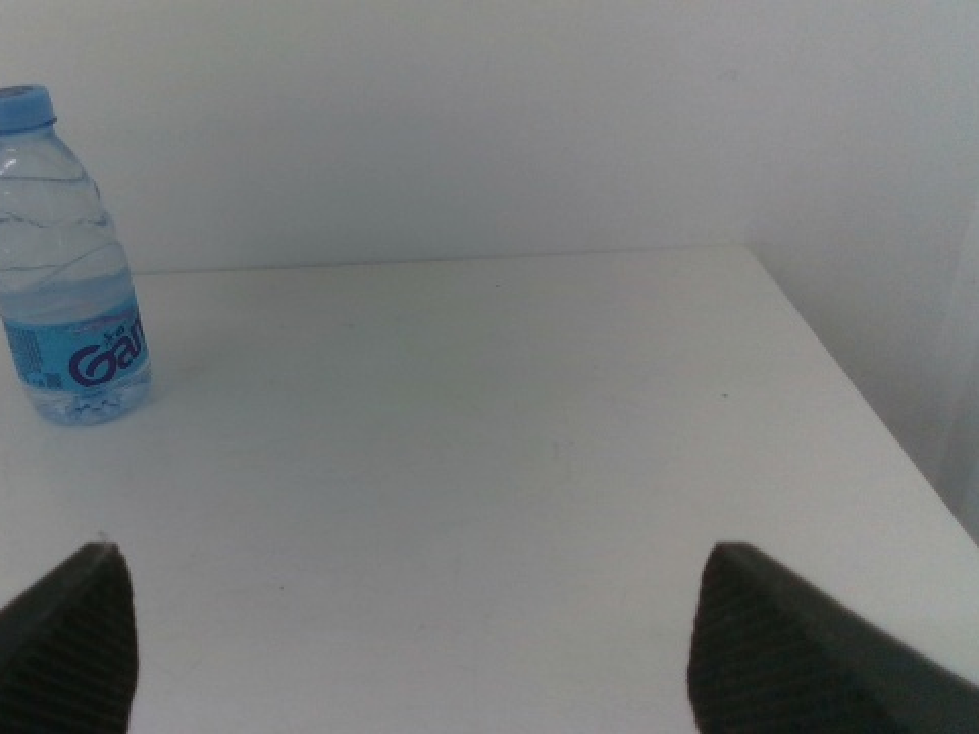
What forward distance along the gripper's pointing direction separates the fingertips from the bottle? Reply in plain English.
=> Only counting the approach direction, the bottle is forward of the fingertip plane by 13.0 inches.
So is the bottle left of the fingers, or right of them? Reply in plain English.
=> To grasp the bottle, the jaws have to slide left.
